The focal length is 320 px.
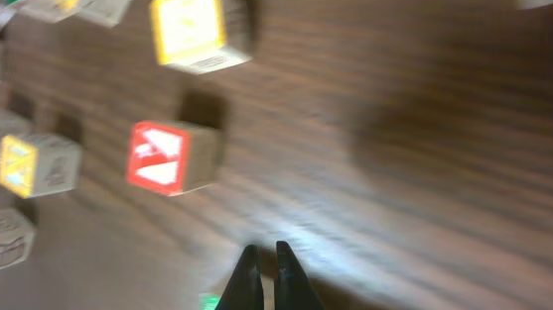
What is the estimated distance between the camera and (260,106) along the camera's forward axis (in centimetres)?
15.8

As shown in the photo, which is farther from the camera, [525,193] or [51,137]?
[51,137]

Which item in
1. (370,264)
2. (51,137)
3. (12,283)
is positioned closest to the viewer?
(370,264)

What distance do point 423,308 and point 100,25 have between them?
0.23 meters

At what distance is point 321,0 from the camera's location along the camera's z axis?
14.5cm

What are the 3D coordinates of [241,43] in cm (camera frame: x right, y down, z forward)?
(-1.6, -5.2, 15.0)

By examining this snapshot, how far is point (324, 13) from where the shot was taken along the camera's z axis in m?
0.14

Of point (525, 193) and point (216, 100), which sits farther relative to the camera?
point (216, 100)

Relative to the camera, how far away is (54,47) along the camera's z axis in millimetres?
204

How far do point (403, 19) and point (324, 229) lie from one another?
0.10 meters

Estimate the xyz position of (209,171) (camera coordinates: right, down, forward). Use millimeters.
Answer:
(-34, 9, 165)

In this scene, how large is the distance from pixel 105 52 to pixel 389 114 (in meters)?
0.17

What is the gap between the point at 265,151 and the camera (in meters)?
0.16

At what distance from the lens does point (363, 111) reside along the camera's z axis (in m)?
0.14

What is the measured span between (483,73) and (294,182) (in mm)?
88

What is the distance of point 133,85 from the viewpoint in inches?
7.21

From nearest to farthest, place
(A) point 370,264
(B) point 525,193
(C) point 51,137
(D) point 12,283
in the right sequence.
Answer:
(B) point 525,193 < (A) point 370,264 < (C) point 51,137 < (D) point 12,283

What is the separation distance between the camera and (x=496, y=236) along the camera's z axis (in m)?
0.13

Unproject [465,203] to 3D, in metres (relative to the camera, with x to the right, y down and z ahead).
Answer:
(0.075, 0.019, 0.132)

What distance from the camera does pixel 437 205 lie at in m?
0.14

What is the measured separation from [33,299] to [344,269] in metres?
0.23

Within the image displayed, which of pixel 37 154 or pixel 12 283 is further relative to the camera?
pixel 12 283

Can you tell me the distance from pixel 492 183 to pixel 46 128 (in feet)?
0.84
